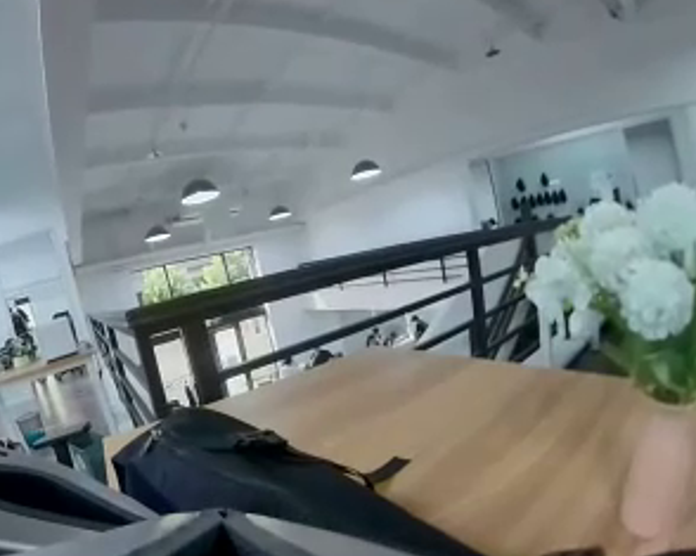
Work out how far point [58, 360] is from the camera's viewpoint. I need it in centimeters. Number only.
175.8
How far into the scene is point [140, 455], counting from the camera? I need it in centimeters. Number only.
25.7
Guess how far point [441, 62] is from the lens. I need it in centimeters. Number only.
510.6
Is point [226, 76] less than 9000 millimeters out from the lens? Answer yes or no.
yes
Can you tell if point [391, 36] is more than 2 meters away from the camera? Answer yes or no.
yes
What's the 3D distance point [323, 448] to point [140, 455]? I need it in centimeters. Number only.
31.3
